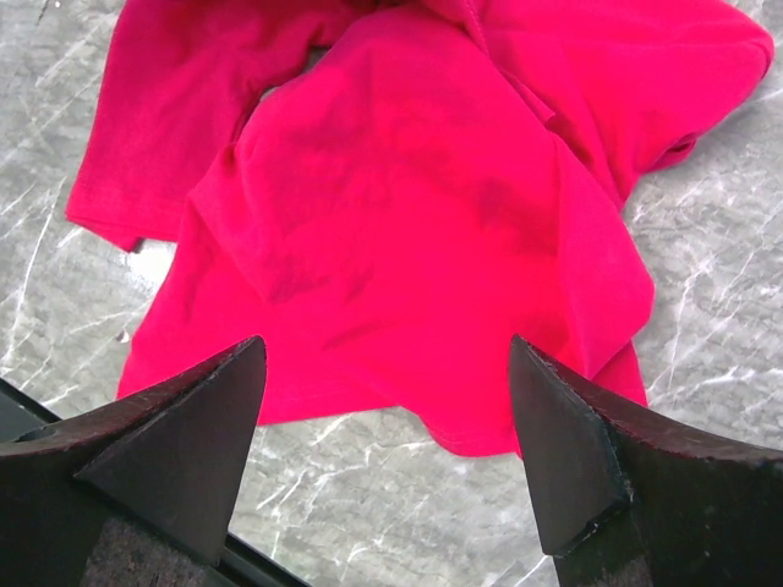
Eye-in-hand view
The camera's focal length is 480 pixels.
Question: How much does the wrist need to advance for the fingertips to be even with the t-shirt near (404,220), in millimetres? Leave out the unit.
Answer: 108

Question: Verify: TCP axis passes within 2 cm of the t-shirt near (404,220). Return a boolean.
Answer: False

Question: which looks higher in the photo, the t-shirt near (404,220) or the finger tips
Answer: The t-shirt near (404,220)

